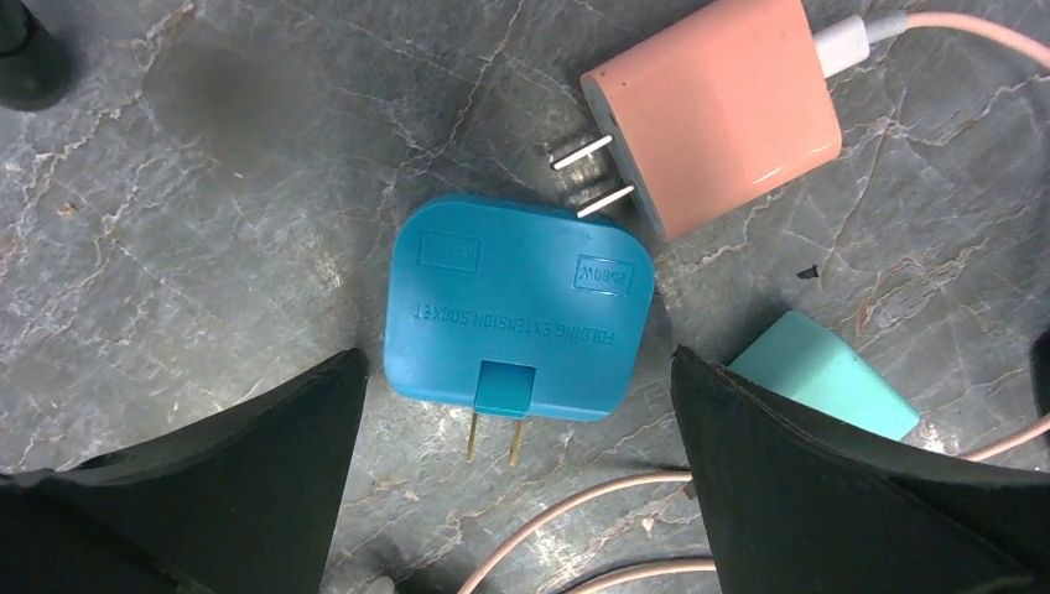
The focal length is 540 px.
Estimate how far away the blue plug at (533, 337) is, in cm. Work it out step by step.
Actual size ≈ 6.4 cm
Edge pixels: (387, 313), (635, 355)
Apparent size = √((635 − 387)² + (355 − 313)²) = 252 px
Distance = focal length × actual size ÷ apparent size = 540 × 6.4 ÷ 252 = 13.7 cm
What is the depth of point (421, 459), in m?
0.165
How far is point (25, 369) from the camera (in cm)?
14.9
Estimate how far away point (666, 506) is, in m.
0.176
